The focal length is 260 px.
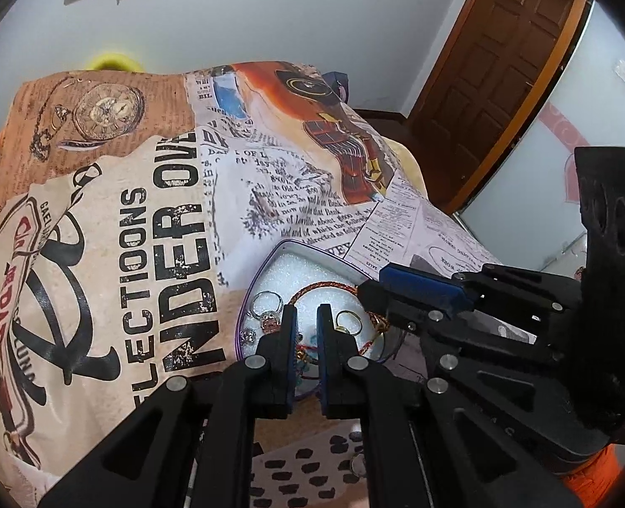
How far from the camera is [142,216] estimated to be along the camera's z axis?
0.17 metres

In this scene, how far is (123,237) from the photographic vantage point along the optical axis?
0.508 feet

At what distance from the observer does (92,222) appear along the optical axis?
14.5 cm

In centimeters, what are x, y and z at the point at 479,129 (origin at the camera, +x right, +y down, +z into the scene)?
(114.4, -84.2, 132.5)

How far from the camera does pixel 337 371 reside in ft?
0.26

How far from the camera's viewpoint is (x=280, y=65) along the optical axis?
1.662 feet

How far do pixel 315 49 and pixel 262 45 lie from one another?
12.56 inches

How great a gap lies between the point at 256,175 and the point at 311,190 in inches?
2.13

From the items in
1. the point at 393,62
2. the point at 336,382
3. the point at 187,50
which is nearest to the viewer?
the point at 336,382

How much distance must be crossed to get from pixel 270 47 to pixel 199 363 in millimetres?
1405

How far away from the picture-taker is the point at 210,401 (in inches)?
2.58

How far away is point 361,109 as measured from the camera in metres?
1.70

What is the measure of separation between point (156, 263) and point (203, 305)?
49mm

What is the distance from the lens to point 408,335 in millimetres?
182

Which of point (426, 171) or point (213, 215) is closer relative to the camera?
point (213, 215)

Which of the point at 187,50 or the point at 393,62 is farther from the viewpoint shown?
the point at 393,62

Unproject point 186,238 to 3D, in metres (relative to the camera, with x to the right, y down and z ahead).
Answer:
(-0.093, -0.011, 0.174)
